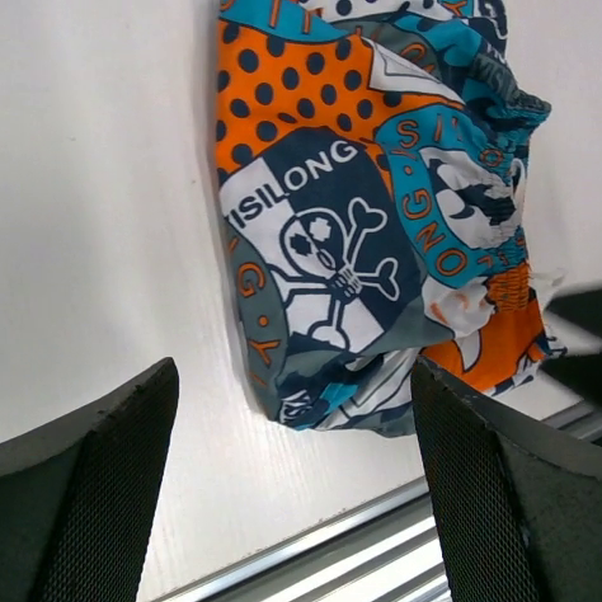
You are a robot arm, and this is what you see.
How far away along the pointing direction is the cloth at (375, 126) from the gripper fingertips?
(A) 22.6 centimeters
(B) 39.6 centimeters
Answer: A
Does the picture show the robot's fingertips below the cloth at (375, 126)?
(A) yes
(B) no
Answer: A
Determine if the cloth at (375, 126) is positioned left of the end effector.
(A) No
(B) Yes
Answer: A
